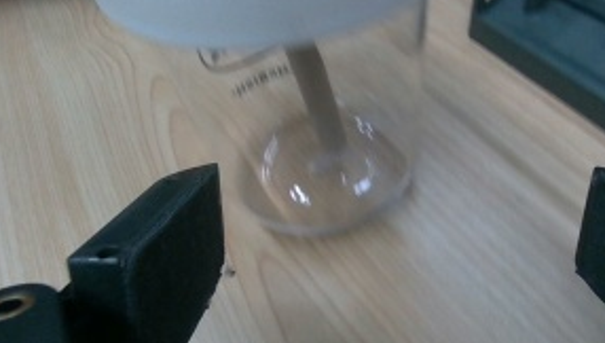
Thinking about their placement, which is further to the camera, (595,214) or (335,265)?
(335,265)

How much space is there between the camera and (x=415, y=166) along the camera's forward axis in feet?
0.551

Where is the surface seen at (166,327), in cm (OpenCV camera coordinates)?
(-2.1, 2.4, 7.4)

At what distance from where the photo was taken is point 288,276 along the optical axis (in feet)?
0.494

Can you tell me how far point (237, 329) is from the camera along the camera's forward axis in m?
0.143

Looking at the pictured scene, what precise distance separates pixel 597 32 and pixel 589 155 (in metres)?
0.052

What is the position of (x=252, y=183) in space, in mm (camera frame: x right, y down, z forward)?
(-18, 4, 173)

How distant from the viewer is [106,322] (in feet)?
0.219

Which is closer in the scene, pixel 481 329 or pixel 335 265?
pixel 481 329

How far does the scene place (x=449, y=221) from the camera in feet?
0.497

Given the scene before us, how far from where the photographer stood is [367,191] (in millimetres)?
161

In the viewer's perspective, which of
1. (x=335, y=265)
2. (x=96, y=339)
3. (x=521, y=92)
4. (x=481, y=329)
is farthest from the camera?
(x=521, y=92)

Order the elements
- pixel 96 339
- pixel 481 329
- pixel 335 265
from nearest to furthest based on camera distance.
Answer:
pixel 96 339, pixel 481 329, pixel 335 265

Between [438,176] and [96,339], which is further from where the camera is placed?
[438,176]

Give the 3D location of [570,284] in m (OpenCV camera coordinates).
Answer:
(0.081, 0.034, 0.131)

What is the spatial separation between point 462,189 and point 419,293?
42mm

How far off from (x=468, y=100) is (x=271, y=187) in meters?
0.089

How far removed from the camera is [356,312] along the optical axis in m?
0.139

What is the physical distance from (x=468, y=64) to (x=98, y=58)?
7.30 inches

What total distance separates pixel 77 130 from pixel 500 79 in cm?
18.7

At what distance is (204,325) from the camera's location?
14.6 centimetres

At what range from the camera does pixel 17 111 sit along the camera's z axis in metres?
0.231

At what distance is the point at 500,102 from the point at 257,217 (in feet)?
0.354
